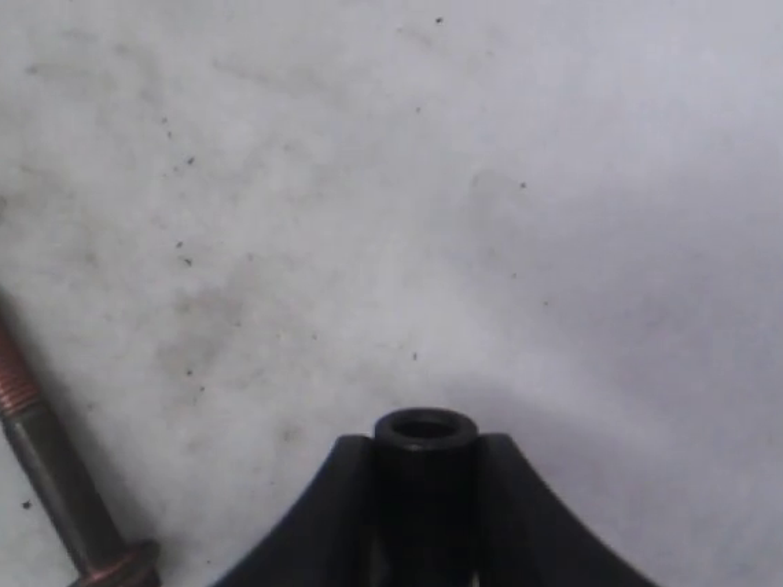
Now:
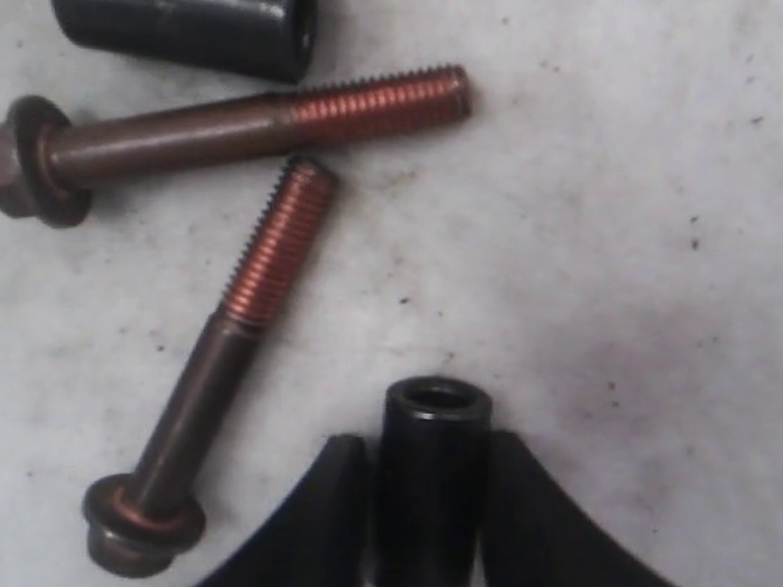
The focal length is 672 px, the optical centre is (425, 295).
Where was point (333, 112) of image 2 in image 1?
out of view
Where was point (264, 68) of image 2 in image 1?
out of view
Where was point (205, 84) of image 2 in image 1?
out of view
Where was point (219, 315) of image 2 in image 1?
moved
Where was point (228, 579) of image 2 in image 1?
on the gripper
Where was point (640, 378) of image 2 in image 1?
[196, 390]
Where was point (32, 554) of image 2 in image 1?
out of view
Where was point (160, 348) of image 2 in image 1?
out of view
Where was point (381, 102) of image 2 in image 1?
out of view
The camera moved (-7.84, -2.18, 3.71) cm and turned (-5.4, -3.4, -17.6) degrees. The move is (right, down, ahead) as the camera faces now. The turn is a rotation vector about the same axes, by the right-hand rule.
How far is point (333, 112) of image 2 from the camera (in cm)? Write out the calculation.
In image 1: out of view, so can't triangulate
Estimated depth ≈ 9.9 cm
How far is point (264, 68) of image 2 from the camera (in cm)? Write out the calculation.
In image 1: out of view, so can't triangulate
Estimated depth ≈ 9.8 cm
